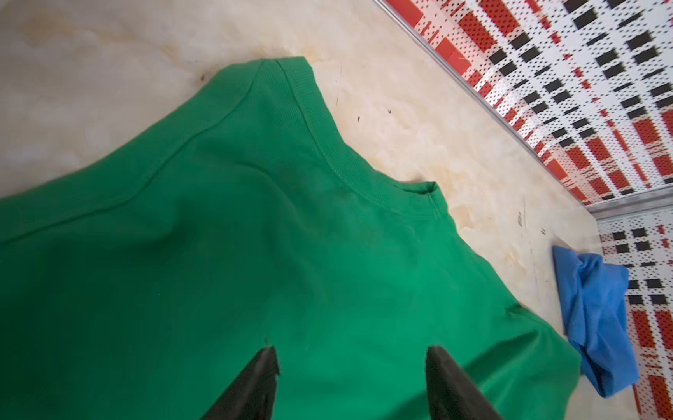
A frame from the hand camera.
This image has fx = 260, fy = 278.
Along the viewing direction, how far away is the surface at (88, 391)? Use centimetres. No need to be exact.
The camera is 12 centimetres from the surface at (88, 391).
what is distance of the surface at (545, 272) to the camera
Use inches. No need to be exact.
That's 15 inches.
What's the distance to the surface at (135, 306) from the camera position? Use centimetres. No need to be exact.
Close to 13 centimetres.
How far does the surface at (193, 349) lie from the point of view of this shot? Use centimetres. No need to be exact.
I'd say 14 centimetres.
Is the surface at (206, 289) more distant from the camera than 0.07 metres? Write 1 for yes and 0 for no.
1
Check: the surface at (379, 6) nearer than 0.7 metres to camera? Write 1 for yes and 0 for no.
1
